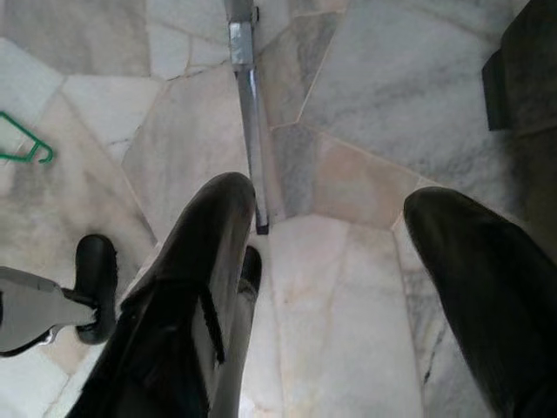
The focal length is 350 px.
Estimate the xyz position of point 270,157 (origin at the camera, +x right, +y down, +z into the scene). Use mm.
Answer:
(-15, -91, 641)

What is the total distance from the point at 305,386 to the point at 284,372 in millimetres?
46

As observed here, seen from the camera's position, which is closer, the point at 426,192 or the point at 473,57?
the point at 426,192

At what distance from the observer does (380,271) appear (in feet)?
2.098

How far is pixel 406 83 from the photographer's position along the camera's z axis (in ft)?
2.126

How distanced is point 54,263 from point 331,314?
0.514 m

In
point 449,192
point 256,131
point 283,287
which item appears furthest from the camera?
point 283,287

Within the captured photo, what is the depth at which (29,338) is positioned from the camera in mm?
421

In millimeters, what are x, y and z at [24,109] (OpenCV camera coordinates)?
(-468, -181, 646)

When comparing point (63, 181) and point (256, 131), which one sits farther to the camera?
point (63, 181)

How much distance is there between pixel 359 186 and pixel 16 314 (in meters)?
0.532

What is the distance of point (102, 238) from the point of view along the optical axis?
2.068 ft

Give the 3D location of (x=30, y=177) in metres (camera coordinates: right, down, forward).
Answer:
(-0.454, -0.055, 0.642)

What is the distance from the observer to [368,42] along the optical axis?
0.649 meters

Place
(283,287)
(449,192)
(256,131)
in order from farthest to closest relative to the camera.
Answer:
1. (283,287)
2. (256,131)
3. (449,192)

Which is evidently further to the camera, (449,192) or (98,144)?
(98,144)

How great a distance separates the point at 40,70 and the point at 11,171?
194 millimetres

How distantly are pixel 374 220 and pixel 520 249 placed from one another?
1.933 ft

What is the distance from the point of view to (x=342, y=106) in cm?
64.5

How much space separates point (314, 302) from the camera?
0.639m

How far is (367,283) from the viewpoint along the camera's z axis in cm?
63.9

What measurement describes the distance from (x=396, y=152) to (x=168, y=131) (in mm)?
421

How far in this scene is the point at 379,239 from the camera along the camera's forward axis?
0.640 meters
